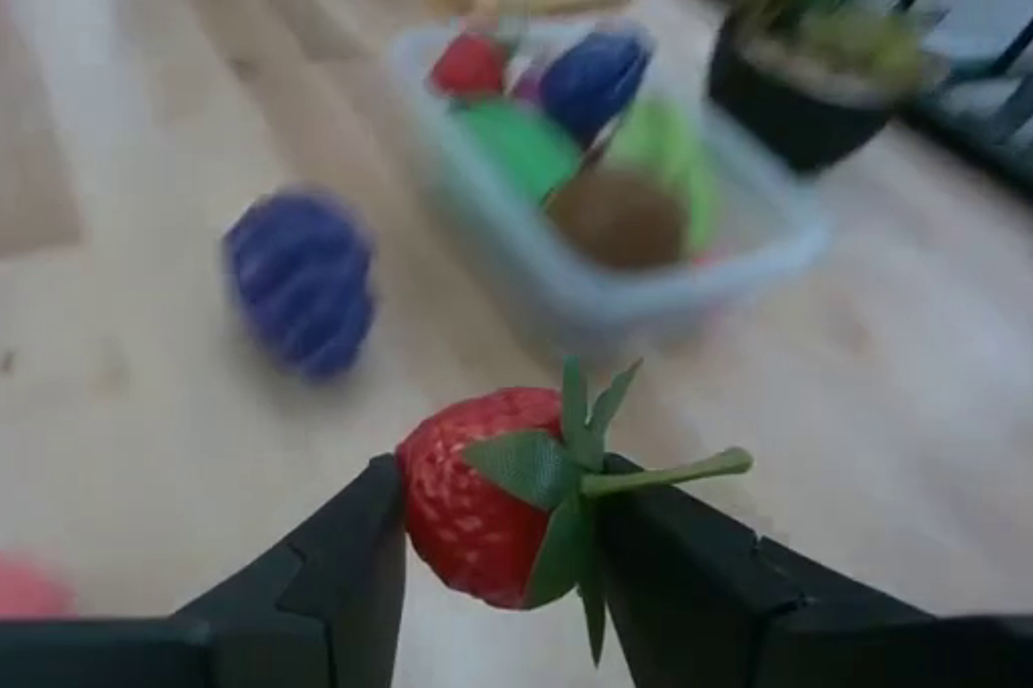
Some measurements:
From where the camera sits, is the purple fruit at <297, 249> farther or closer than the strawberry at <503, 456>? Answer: farther
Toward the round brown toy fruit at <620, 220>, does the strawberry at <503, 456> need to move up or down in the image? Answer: up
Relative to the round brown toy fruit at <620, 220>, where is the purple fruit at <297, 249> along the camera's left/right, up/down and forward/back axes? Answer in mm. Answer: 102 millimeters to the left, 11 millimeters down, 9 millimeters back
